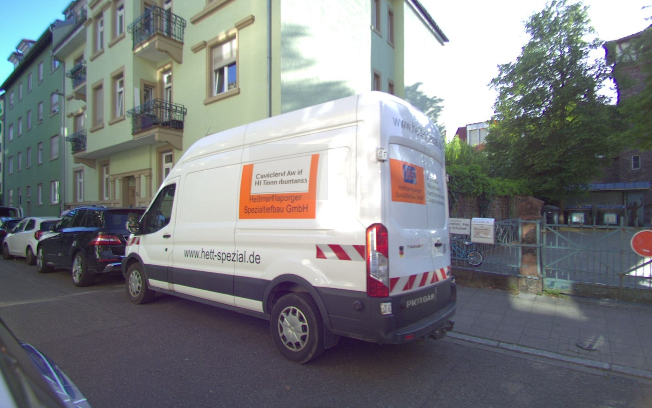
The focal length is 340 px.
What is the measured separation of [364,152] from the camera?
312 centimetres

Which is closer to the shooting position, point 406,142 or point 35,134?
point 406,142

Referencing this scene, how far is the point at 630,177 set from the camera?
88.9ft

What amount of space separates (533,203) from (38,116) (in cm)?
3261

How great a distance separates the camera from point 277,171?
12.3ft

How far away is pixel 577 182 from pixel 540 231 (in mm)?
17041

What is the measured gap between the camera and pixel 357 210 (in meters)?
3.08

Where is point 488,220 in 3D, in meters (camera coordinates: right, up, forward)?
(3.03, -0.31, 6.14)

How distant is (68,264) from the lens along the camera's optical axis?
7816 mm

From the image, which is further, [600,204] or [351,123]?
[600,204]

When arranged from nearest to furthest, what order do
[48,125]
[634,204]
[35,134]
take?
1. [634,204]
2. [48,125]
3. [35,134]

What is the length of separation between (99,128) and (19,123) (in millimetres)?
21885

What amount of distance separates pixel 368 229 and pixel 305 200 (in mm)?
812

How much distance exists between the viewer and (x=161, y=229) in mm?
5231

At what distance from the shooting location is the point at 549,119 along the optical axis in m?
20.6

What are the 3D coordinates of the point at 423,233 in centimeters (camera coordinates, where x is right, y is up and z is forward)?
(104, -30, 343)

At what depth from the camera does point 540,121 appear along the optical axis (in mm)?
23170

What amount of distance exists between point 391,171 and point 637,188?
2729cm

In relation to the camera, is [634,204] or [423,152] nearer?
[423,152]

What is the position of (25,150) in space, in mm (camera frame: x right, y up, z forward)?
(-24183, 4181, 27753)

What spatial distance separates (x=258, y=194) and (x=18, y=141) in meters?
36.4

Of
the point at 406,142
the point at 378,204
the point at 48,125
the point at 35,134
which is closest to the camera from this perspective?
the point at 378,204

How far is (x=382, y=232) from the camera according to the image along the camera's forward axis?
2.99 metres
